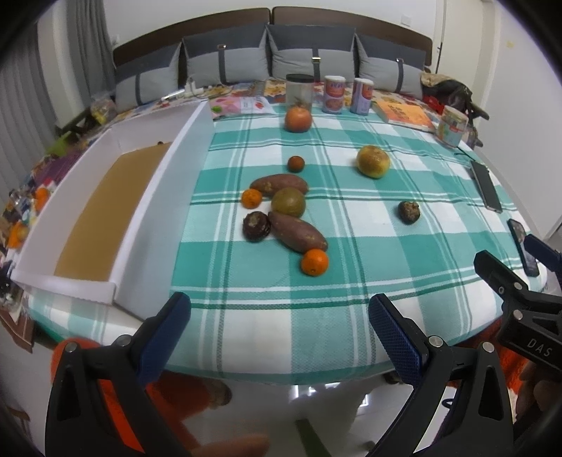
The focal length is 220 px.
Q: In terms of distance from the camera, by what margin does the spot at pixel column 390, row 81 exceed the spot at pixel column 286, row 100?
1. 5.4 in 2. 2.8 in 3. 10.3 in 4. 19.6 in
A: 4
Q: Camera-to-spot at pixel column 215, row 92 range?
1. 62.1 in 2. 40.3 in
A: 2
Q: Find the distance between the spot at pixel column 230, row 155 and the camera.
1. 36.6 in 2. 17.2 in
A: 2
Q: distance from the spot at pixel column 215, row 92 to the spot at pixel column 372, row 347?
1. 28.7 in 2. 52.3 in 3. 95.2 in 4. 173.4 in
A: 2
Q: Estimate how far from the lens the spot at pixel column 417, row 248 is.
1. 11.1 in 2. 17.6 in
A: 1
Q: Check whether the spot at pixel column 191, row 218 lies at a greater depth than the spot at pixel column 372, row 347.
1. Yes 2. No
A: 1
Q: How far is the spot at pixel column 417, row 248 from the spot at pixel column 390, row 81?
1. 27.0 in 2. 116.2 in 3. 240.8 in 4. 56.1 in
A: 4
